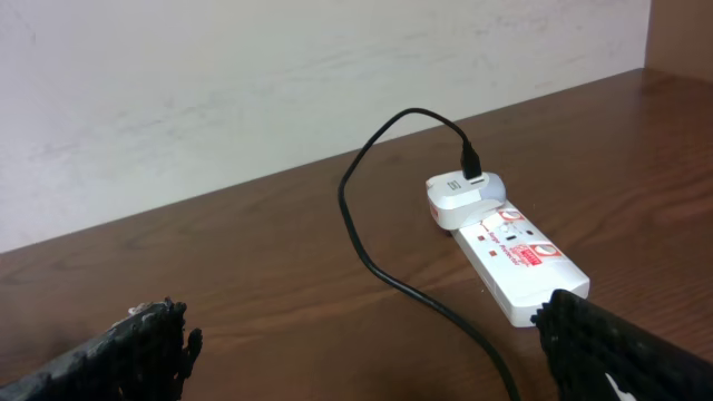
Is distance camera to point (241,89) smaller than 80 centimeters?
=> yes
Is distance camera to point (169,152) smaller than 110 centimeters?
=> yes
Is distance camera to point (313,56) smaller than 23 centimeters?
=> no
